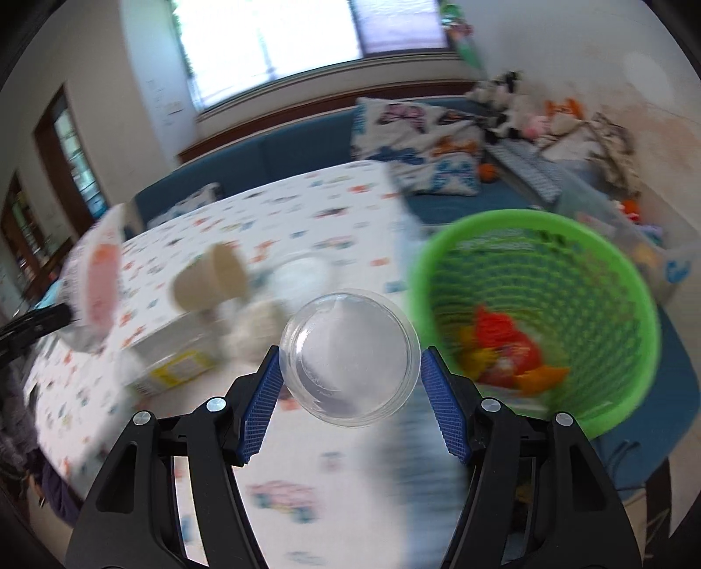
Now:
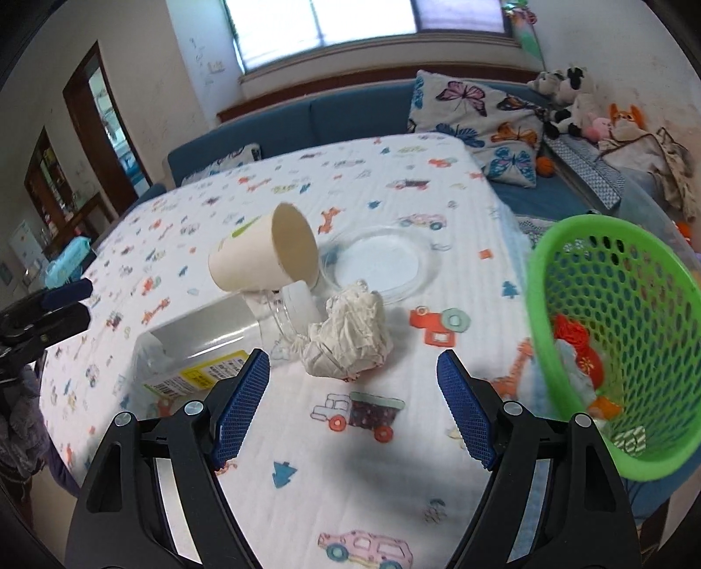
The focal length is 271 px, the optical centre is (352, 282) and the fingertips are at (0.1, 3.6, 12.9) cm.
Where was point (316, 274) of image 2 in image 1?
[245, 295]
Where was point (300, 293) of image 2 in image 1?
[231, 308]
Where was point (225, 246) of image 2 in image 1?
[182, 279]
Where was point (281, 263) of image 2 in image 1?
[221, 289]
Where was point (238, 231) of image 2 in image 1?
[190, 267]
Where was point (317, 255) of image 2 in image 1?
[247, 281]
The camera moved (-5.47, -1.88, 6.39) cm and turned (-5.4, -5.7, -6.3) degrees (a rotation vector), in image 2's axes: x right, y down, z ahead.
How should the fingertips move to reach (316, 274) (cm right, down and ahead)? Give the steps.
Match in image 1: (245, 295)
Lens distortion: too large to triangulate
Estimated depth ≈ 23.1 cm
Right of the camera = (x − centre x) × depth ÷ focal length = (316 − 352) × 23.1 ÷ 271 = -3.1 cm
Down from the camera = (y − centre y) × depth ÷ focal length = (274 − 282) × 23.1 ÷ 271 = -0.7 cm
Offset = (right, down, depth) − fingertips = (-3.1, -0.7, 23.1) − (0.1, 3.6, 12.9) = (-3.2, -4.3, 10.2) cm
Is that point where the fingertips would close? no
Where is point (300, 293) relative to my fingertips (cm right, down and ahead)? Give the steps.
Match in image 1: (231, 308)
Lens distortion: too large to triangulate
Estimated depth ≈ 18.1 cm
Right of the camera = (x − centre x) × depth ÷ focal length = (300 − 352) × 18.1 ÷ 271 = -3.5 cm
Down from the camera = (y − centre y) × depth ÷ focal length = (293 − 282) × 18.1 ÷ 271 = 0.7 cm
Offset = (right, down, depth) − fingertips = (-3.5, 0.7, 18.1) − (0.1, 3.6, 12.9) = (-3.6, -2.9, 5.2) cm
Is that point where the fingertips would close? no
